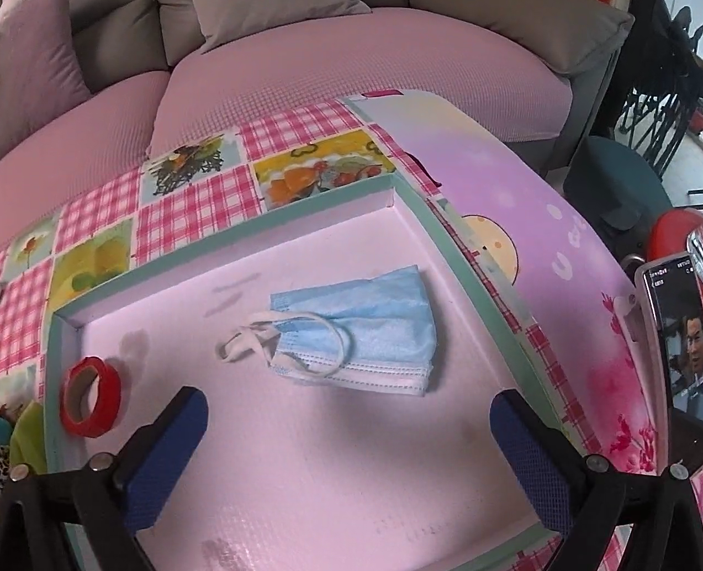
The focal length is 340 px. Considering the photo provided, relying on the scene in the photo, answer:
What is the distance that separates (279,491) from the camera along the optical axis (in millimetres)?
151

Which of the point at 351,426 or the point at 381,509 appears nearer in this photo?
the point at 381,509

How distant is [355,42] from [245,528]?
67.6 cm

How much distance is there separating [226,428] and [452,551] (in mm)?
140

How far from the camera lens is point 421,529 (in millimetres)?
136

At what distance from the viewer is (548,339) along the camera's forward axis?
7.30 inches

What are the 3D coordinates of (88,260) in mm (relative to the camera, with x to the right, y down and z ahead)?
(-255, -26, 256)

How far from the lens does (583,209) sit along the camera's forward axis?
2.198ft

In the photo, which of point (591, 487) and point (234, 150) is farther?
point (234, 150)

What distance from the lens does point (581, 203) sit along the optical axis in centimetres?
68.4

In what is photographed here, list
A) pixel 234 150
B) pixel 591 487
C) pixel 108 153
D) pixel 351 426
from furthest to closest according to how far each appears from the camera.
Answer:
pixel 108 153 > pixel 234 150 > pixel 351 426 > pixel 591 487

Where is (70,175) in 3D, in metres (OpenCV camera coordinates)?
(-0.436, -0.174, 0.372)

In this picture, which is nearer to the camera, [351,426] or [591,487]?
[591,487]

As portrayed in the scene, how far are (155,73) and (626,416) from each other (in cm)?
104.8

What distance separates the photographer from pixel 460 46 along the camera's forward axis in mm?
498

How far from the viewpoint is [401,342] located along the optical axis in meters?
0.17

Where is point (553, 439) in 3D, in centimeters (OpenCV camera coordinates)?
(5.6, 4.2, 7.4)

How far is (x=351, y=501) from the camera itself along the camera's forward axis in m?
0.15

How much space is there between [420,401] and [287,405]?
0.07 meters

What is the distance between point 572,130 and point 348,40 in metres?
0.56

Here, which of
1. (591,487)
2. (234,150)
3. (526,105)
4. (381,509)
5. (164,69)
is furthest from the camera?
(164,69)

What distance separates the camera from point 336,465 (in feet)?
0.52

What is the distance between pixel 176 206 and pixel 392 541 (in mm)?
309
